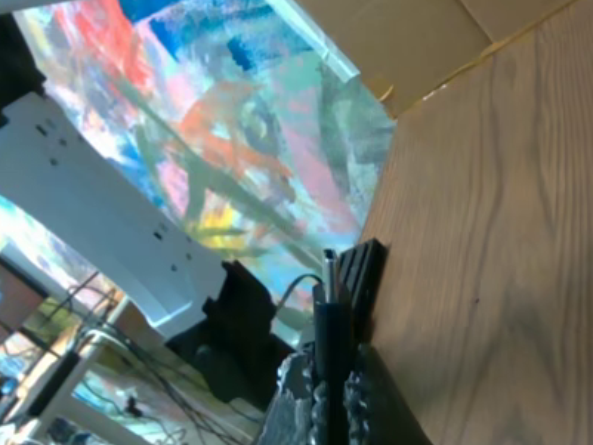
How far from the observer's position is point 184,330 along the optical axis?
1.234 ft

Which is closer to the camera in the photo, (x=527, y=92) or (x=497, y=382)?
(x=497, y=382)

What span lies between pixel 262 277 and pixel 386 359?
0.972 metres

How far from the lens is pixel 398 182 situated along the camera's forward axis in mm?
676

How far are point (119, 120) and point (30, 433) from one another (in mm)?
838

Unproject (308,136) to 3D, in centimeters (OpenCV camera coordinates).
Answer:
(2.6, -17.9, 99.6)

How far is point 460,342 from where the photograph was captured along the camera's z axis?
38.6 centimetres

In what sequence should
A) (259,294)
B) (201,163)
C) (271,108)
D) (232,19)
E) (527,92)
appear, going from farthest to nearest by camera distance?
(201,163), (271,108), (232,19), (527,92), (259,294)

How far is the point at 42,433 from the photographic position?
51.39 inches

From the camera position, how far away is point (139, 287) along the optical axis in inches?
14.09

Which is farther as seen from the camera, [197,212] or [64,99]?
[197,212]

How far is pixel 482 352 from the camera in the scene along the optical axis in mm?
361

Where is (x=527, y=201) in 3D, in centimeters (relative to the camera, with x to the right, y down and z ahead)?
(21.6, -1.9, 43.6)

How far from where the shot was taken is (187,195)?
1.264 m

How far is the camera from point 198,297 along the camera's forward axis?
1.222 feet

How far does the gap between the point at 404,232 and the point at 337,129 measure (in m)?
0.439

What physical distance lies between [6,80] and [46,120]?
0.105 ft

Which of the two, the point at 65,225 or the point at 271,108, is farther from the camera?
the point at 271,108

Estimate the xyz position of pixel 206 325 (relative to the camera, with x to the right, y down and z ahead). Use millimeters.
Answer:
(-69, 80, 378)

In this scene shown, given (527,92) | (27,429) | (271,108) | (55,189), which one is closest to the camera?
(55,189)

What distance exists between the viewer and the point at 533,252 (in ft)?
1.277

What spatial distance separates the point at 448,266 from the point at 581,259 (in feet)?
0.439

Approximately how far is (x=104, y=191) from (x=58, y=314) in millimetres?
1660
